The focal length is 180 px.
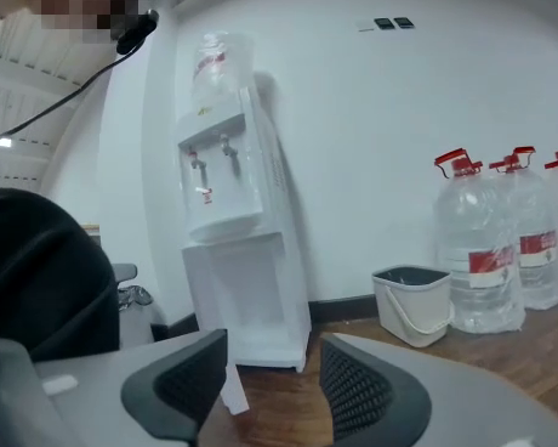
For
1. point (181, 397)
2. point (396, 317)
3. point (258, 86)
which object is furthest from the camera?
point (258, 86)

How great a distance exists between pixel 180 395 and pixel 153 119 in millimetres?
1142

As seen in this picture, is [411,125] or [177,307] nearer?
[411,125]

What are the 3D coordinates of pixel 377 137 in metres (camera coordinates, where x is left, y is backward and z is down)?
(-0.384, -0.651, -0.342)

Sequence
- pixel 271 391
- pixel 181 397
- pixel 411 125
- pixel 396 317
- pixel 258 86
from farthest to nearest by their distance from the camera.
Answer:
1. pixel 258 86
2. pixel 411 125
3. pixel 396 317
4. pixel 271 391
5. pixel 181 397

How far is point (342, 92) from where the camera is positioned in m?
0.694

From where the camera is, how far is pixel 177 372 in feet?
0.189

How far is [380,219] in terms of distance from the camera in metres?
0.639

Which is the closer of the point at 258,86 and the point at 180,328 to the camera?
the point at 180,328

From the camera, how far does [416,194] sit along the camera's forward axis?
0.601 m

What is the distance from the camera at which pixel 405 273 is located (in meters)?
0.572

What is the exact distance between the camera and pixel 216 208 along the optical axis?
0.512 meters

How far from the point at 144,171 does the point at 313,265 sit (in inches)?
33.09

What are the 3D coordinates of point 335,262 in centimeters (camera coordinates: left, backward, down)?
(-21.9, -68.0, 15.0)

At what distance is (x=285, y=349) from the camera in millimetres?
454

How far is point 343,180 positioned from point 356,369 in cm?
69.3

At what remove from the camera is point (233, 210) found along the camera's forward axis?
49.8 centimetres

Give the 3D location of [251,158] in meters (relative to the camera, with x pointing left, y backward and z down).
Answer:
(0.071, -0.473, -0.172)

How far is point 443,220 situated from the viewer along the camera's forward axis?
0.487 m

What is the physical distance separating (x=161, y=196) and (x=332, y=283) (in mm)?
853

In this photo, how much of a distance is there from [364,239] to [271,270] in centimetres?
38.5

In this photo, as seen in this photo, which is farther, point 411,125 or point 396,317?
point 411,125

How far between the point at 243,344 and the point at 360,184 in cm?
70.7
